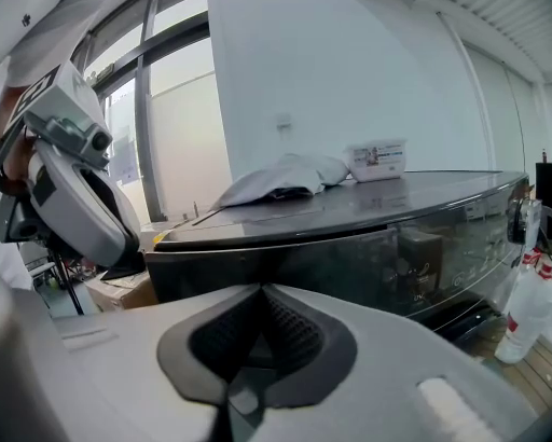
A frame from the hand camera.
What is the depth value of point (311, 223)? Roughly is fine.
14cm
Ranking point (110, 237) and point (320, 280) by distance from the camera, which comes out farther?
Point (320, 280)
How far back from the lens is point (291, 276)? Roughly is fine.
12cm
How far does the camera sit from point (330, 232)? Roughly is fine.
13cm
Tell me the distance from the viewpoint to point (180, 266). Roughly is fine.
13cm
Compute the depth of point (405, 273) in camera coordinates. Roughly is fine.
12cm
